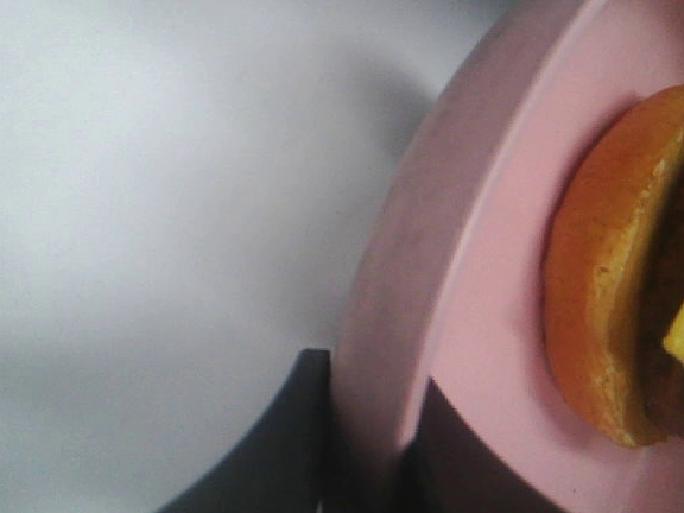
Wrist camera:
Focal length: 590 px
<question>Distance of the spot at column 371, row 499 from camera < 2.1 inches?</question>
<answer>no</answer>
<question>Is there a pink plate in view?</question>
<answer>yes</answer>
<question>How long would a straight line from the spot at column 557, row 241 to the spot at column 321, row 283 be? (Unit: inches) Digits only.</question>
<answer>4.7</answer>
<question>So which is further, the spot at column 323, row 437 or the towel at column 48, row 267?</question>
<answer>not visible</answer>
